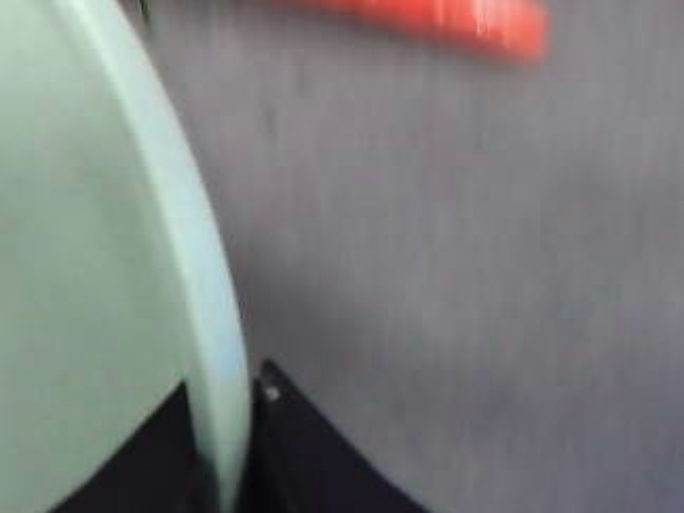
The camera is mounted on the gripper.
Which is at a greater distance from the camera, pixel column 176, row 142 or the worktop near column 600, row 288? The worktop near column 600, row 288, it's more distant.
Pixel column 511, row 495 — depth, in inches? Depth: 12.8 in.
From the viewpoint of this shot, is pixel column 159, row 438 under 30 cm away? yes
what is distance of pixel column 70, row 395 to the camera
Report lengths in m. Close to 0.144 m.
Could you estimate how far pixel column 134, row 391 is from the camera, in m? Around 0.135 m.
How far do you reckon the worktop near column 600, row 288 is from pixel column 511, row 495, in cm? Around 7.8 cm, point to point.
